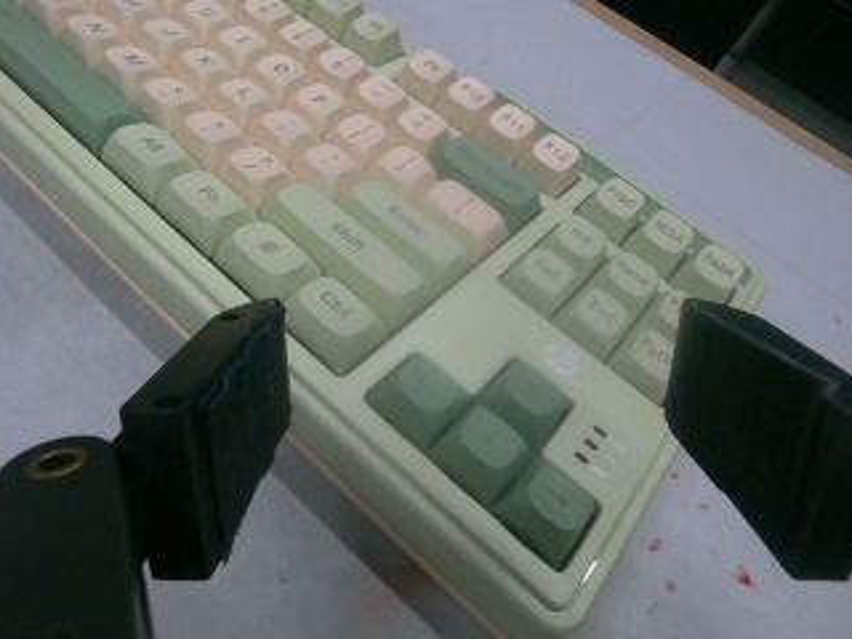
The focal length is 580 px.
<question>Relative to the keyboard at <275, 155>, is steering to the right a move away from or toward it?</question>
<answer>Away from</answer>
<question>Should a rope on the keyboard at <275, 155> be pulled rightwards to centre it in the frame?</question>
<answer>Yes</answer>
